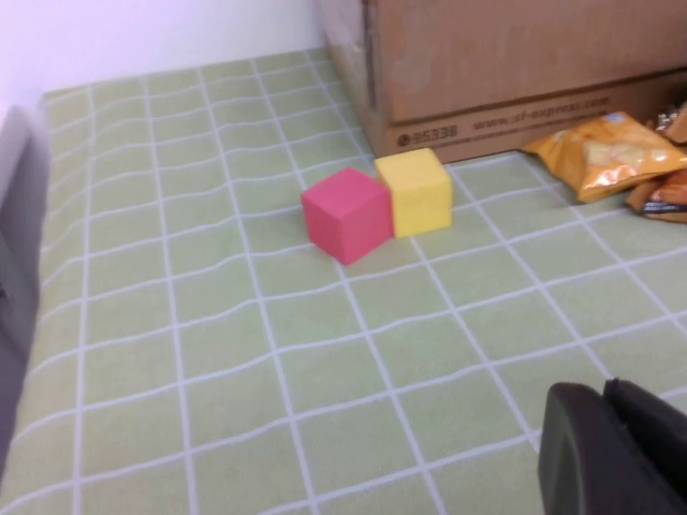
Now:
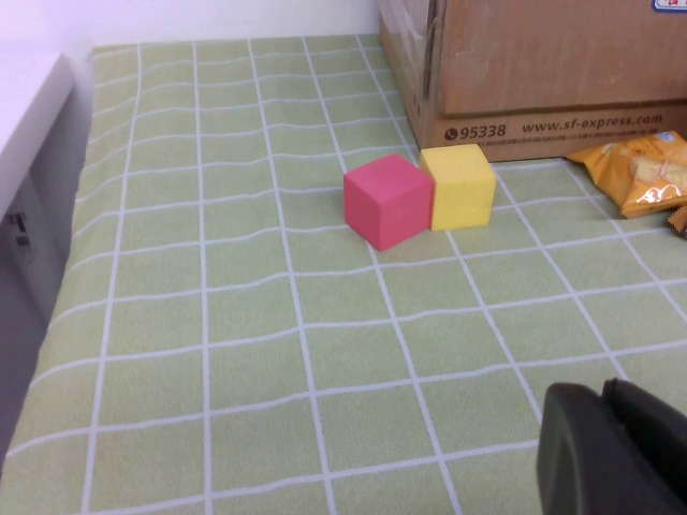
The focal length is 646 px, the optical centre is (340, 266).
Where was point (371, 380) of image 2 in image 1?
[349, 397]
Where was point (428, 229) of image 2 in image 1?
[392, 237]
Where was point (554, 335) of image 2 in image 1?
[524, 329]
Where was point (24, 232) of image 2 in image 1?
[0, 285]
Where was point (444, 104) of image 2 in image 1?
[392, 112]
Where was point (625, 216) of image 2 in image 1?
[583, 201]
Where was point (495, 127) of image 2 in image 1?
[446, 128]
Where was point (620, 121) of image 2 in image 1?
[570, 107]
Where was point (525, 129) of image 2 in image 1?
[476, 126]
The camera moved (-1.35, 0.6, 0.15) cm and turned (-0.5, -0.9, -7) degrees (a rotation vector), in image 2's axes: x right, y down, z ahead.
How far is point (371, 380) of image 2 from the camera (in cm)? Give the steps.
Same point in image 1: (349, 397)
Lens distortion: small
Corrected for the turn = (349, 397) rotated by (0.5, 0.9, 7) degrees = (343, 392)
Parallax in x = 343 - 371 = -28 px
Pixels from centre = 343 - 340 = 3 px
Depth = (focal length · move right - pixels from centre · move ahead) / parallax = (646 · (-1.35) - 3 · 0.15) / (-28) = (-872.1 - 0.45) / (-28) = -872.55 / (-28) = 31.2 cm
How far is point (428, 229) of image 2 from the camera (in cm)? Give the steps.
Same point in image 1: (392, 237)
Lens distortion: small
Corrected for the turn = (392, 237) rotated by (0.5, 0.9, 7) degrees = (406, 239)
Parallax in x = 406 - 428 = -22 px
Pixels from centre = 406 - 340 = 66 px
Depth = (focal length · move right - pixels from centre · move ahead) / parallax = (646 · (-1.35) - 66 · 0.15) / (-22) = (-872.1 - 9.9) / (-22) = -882 / (-22) = 40.1 cm
